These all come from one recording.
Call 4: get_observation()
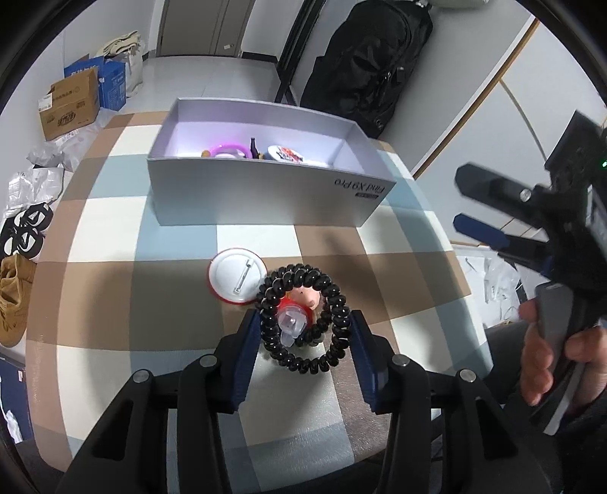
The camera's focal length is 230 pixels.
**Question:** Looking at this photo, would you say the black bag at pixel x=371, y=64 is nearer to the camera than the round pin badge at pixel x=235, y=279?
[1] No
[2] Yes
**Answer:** 1

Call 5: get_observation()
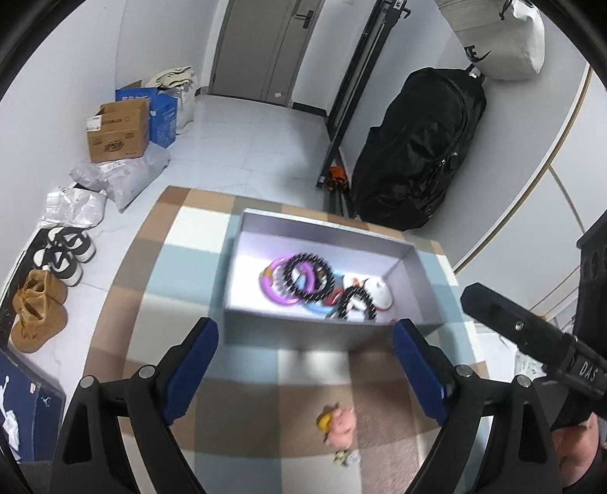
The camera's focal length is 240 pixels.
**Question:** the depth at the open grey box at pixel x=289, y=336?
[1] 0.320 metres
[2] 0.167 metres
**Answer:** 2

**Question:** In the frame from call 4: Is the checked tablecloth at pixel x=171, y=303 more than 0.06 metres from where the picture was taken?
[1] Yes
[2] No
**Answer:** 1

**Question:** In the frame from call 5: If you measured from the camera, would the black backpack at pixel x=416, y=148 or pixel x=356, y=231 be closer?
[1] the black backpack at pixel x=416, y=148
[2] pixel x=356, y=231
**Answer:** 2

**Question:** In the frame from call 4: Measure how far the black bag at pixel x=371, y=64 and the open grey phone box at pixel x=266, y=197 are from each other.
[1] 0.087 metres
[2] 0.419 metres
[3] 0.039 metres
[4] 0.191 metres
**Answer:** 2

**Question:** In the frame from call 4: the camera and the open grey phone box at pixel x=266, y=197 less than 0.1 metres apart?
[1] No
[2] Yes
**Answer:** 1

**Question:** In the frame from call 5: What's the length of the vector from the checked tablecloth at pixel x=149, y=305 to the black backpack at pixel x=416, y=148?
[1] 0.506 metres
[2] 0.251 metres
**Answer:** 1

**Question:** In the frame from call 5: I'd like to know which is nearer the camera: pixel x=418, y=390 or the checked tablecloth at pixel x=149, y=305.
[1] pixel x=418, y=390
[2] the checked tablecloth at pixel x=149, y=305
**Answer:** 1

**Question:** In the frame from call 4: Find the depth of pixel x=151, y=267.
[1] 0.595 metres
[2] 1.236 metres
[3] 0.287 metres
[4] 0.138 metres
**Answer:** 4

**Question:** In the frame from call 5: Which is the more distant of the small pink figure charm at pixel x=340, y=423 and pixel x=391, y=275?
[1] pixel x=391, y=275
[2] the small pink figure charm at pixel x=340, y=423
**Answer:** 1

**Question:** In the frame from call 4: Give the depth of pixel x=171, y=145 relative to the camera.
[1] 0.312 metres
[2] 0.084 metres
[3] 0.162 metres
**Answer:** 3

